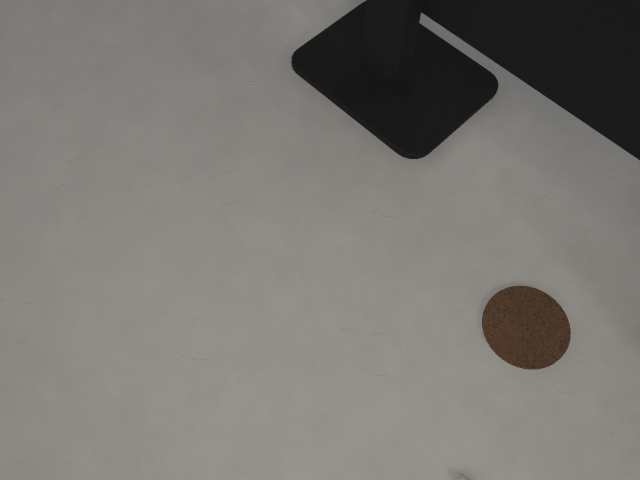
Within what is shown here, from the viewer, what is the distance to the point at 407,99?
71.7cm

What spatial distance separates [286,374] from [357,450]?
0.315 feet

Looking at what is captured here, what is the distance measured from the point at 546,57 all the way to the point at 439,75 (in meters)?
0.20

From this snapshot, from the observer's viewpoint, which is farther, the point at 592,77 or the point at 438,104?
the point at 438,104

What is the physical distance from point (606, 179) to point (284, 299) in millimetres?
388

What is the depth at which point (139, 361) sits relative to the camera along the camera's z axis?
580 millimetres

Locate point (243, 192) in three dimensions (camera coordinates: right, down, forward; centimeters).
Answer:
(-8.5, -5.3, 66.9)

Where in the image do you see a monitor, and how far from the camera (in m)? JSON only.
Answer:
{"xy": [454, 86], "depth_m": 0.727}

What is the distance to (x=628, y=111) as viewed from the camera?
52.1cm

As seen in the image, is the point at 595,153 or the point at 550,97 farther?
the point at 595,153

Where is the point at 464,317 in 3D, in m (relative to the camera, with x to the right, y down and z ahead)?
(0.145, 0.078, 0.601)

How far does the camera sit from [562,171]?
682 mm

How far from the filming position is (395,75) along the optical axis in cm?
69.1

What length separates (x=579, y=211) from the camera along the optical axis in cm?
65.8

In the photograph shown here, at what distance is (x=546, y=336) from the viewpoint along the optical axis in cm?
58.8

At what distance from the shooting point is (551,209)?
659mm

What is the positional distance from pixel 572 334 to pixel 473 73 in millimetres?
336

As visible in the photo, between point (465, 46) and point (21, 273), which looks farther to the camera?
point (465, 46)
